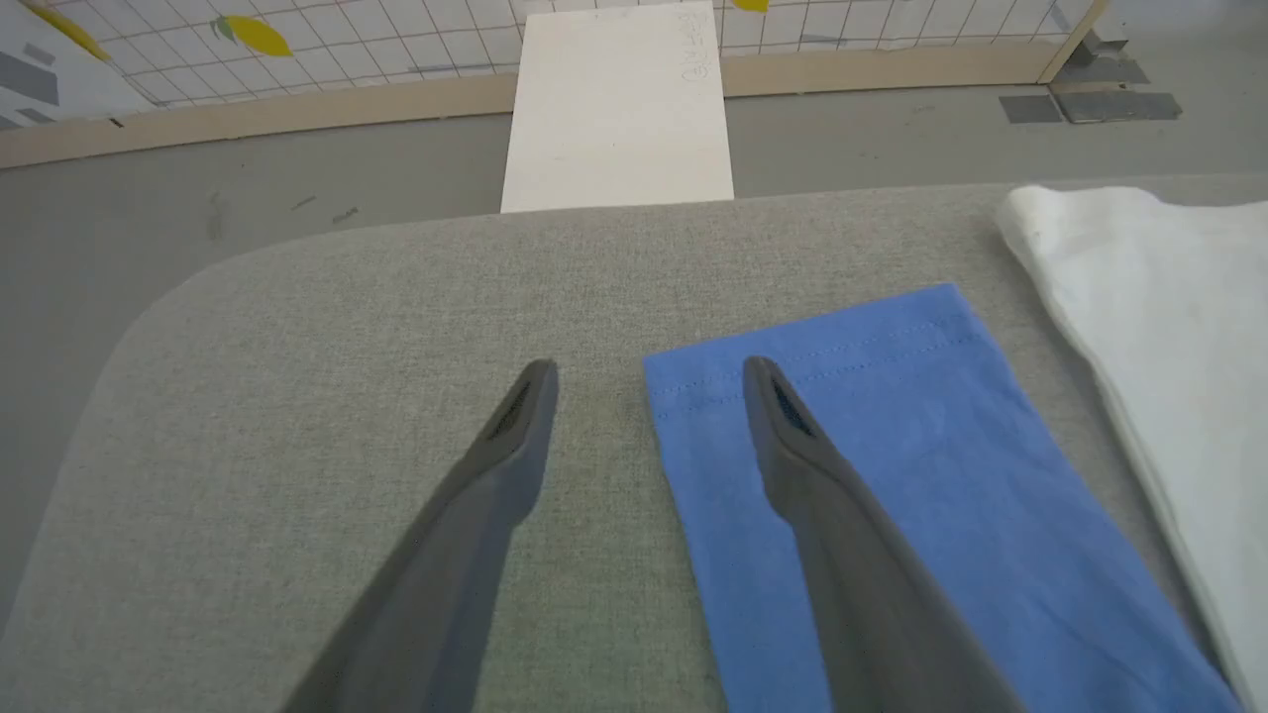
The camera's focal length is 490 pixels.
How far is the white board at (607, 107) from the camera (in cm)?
52.3
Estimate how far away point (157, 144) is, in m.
0.753
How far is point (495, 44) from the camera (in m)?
0.614
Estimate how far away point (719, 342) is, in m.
0.165
